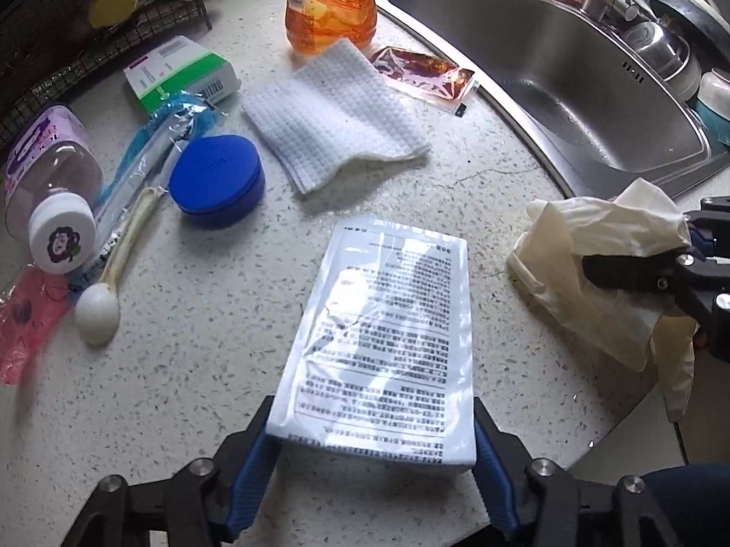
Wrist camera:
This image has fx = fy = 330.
Measured side to side, is the flat white printed packet @ (387, 341) larger than 10 centimeters? Reply YES or NO.
NO
which is deeper the sauce sachet @ (422, 72) or the flat white printed packet @ (387, 341)
the sauce sachet
Check which of the white paper towel @ (332, 113) and the speckled counter @ (235, 384) is farther from the camera.
the white paper towel
If you stretched a string from the flat white printed packet @ (387, 341) straight to the speckled counter @ (235, 384), how long would it be (centimeters)?
6.2 centimeters
